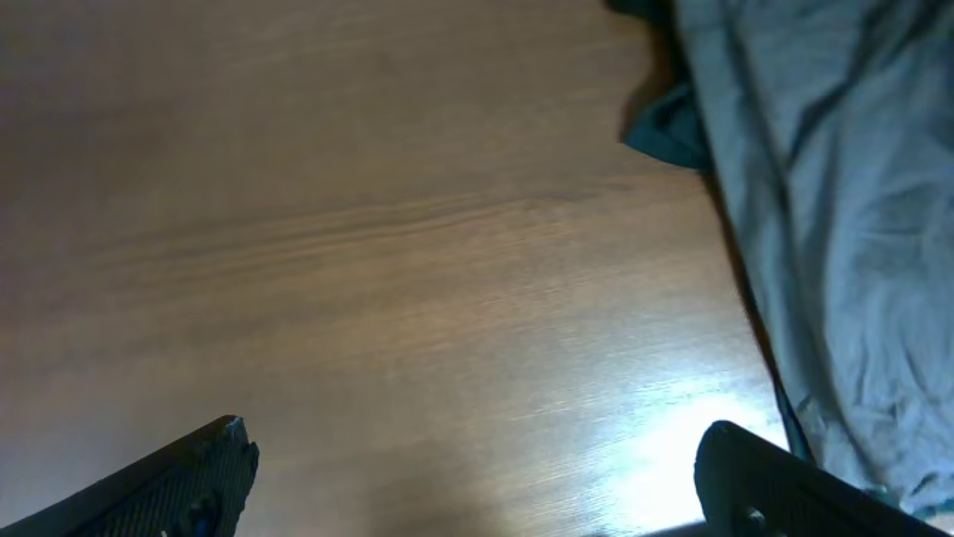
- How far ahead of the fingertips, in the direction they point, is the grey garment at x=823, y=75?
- 341 millimetres
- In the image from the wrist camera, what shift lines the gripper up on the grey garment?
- right: 277 millimetres; up: 52 millimetres
